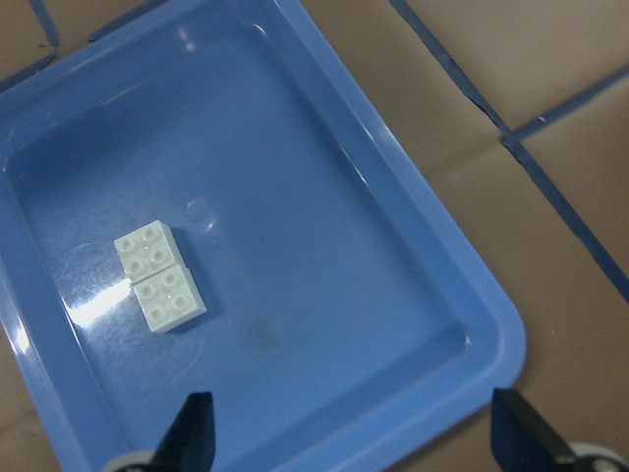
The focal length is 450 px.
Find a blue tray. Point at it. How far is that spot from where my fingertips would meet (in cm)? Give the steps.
Where the fingertips would meet: pixel (351, 403), depth ≈ 16.0 cm
Blue tray: pixel (359, 328), depth ≈ 28.7 cm
Forward = object depth - fingertip depth = 28.7 - 16.0 = 12.7 cm
Right of the fingertips ≈ 1.4 cm
Down from the fingertips ≈ 0.1 cm
Distance = sqrt(forward^2 + right^2 + down^2) = sqrt(12.7^2 + 1.4^2 + 0.1^2) = 12.8 cm
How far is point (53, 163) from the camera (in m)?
0.328
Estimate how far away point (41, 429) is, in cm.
28.6
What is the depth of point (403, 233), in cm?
29.6
